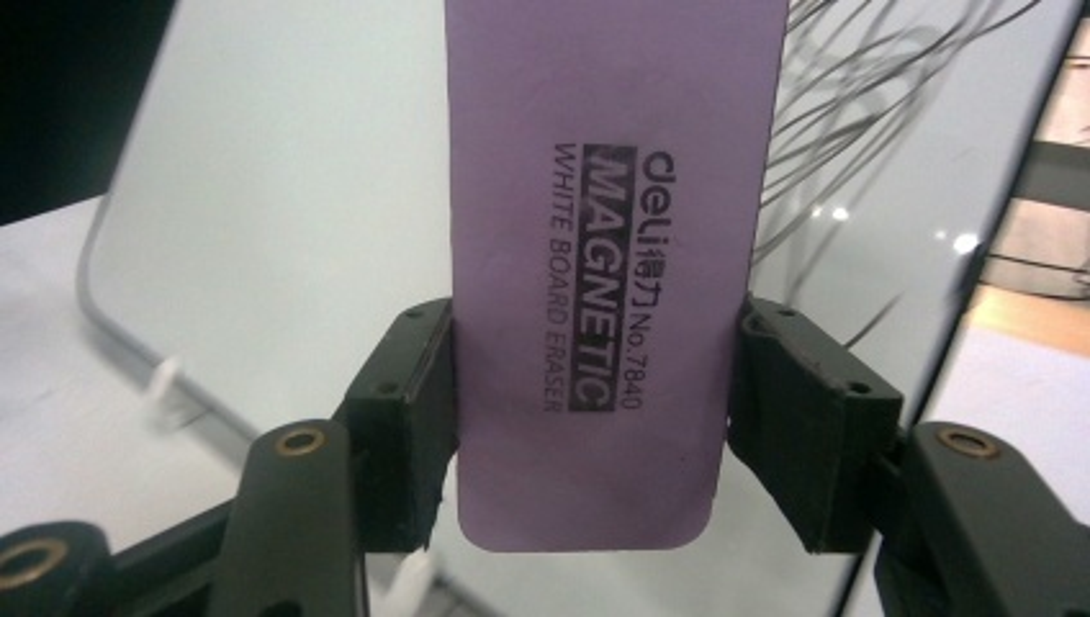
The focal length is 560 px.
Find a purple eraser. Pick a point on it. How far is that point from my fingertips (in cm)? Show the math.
Where the fingertips would meet: at (588, 340), depth: about 11.2 cm
Purple eraser: at (615, 91), depth: about 7.9 cm
Ahead = object depth - fingertip depth = 7.9 - 11.2 = -3.3 cm
Right of the fingertips: about 0.1 cm
Down from the fingertips: about -3.7 cm
Straight-line distance = sqrt(ahead^2 + right^2 + down^2) = sqrt((-3.3)^2 + 0.1^2 + (-3.7)^2) = 5.0 cm
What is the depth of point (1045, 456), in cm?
25.0
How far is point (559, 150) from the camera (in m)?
0.083
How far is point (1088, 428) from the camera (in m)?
0.263
